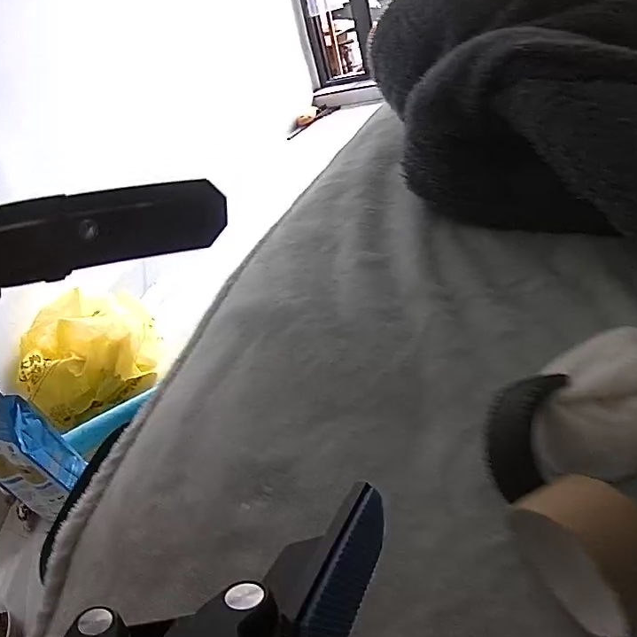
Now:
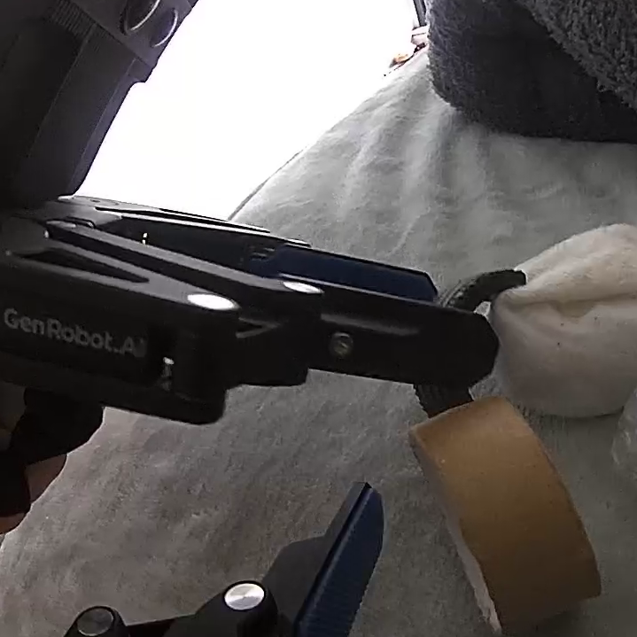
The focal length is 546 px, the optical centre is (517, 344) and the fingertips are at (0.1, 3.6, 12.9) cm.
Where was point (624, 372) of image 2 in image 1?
out of view
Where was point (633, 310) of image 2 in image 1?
out of view
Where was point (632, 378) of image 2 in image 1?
out of view
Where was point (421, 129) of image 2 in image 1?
[394, 223]
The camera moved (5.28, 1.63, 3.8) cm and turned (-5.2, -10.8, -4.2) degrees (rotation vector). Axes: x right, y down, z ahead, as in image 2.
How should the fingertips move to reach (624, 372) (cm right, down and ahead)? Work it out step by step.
In image 1: out of view, so can't triangulate
Depth ≈ 14.0 cm
Right of the camera = (x - centre x) · depth / focal length = (624 - 517) · 14.0 / 546 = 2.7 cm
Down from the camera = (y - centre y) · depth / focal length = (372 - 344) · 14.0 / 546 = 0.7 cm
From the fingertips = (right, down, depth) - fingertips = (2.7, 0.7, 14.0) - (0.1, 3.6, 12.9) = (2.6, -2.9, 1.1) cm
Between the fingers? no
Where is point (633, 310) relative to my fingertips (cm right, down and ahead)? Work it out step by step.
In image 1: out of view, so can't triangulate
Depth ≈ 13.7 cm
Right of the camera = (x - centre x) · depth / focal length = (633 - 517) · 13.7 / 546 = 2.9 cm
Down from the camera = (y - centre y) · depth / focal length = (310 - 344) · 13.7 / 546 = -0.9 cm
From the fingertips = (right, down, depth) - fingertips = (2.9, -0.9, 13.7) - (0.1, 3.6, 12.9) = (2.8, -4.5, 0.8) cm
Between the fingers? no
